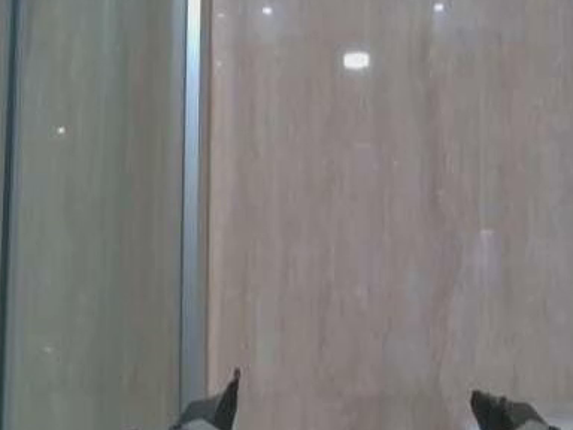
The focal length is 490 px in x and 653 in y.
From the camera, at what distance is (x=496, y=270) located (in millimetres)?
710

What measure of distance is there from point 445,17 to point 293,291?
40.9 cm

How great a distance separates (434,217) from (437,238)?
0.081 feet

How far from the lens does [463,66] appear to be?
0.758 metres

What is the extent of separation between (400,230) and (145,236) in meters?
0.369

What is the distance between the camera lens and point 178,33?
75.5 cm

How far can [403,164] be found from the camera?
75.4 cm

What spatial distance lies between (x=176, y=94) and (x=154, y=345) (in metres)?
0.275

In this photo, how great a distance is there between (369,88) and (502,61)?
212 mm

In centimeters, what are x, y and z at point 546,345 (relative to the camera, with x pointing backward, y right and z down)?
(-68.4, 38.9, 14.7)

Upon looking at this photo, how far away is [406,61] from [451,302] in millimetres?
294

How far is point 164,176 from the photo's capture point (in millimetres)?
715

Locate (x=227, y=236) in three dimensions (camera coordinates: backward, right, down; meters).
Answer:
(-0.786, -0.092, 0.028)

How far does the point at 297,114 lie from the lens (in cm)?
79.2

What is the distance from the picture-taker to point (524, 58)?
2.437ft

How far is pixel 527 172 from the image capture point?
72.0 cm

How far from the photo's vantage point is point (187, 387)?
73.2 centimetres

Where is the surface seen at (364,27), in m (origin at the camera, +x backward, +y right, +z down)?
(-0.792, 0.127, -0.225)
